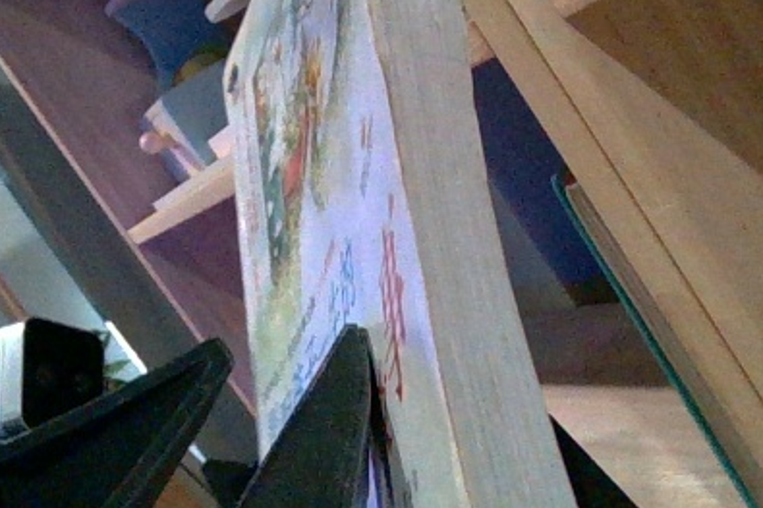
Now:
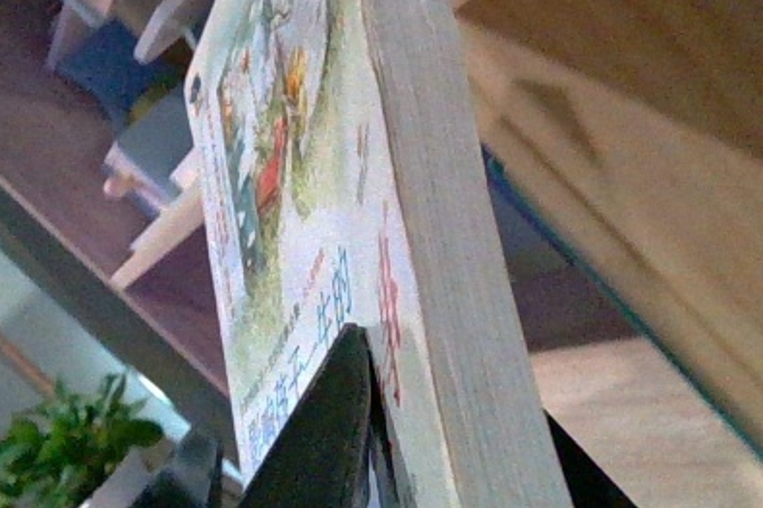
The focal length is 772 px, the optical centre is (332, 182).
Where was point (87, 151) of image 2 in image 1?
[130, 103]
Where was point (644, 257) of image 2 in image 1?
[701, 297]
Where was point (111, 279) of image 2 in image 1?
[127, 232]
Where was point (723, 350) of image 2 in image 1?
[760, 404]
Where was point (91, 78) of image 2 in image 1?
[147, 31]
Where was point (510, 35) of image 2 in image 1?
[614, 52]
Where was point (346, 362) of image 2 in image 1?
on the gripper
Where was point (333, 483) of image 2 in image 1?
on the gripper
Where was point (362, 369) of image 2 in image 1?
on the gripper
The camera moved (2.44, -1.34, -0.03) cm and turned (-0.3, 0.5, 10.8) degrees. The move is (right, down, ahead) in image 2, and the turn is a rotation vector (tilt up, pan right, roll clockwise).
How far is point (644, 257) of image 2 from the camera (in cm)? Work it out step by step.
Match in image 1: (701, 297)
Lens distortion: small
Without the rotation = (701, 297) rotated by (0.3, -0.5, -10.8) degrees = (707, 222)
Shift in x = 707 - 644 = 63 px
Pixels from centre = 707 - 332 = 375 px
Depth = (focal length · move right - pixels from centre · move ahead) / shift = (772 · 2.44 - 375 · (-0.03)) / 63 = (1883.68 - (-11.25)) / 63 = 1894.93 / 63 = 30.1 cm
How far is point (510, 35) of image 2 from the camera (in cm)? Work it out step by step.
Match in image 1: (614, 52)
Lens distortion: small
Without the rotation = (614, 52) rotated by (0.3, -0.5, -10.8) degrees = (577, -2)
Shift in x = 577 - 510 = 67 px
Pixels from centre = 577 - 332 = 245 px
Depth = (focal length · move right - pixels from centre · move ahead) / shift = (772 · 2.44 - 245 · (-0.03)) / 67 = (1883.68 - (-7.35)) / 67 = 1891.03 / 67 = 28.2 cm
